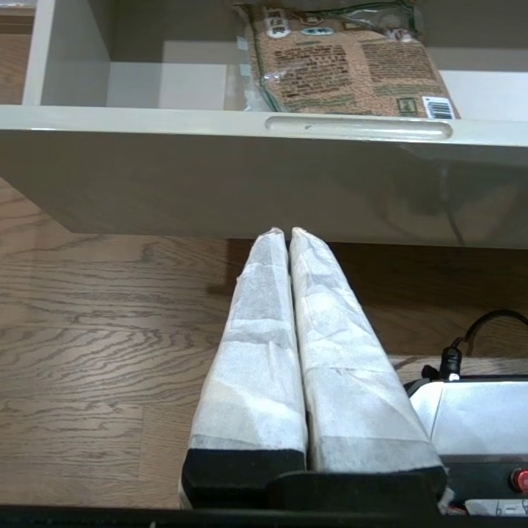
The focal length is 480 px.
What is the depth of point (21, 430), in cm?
86.6
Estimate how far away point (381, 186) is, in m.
0.388
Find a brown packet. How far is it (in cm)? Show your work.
Position in the image: (336, 63)
Edges: (250, 61), (430, 59)
Span in the image = √((430 - 250)² + (61 - 59)²) = 180 px
Actual span ≈ 18.8 cm
Depth = focal length · actual span / span in the image = 480 · 18.8 / 180 = 50.1 cm
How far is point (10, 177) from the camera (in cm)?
40.1
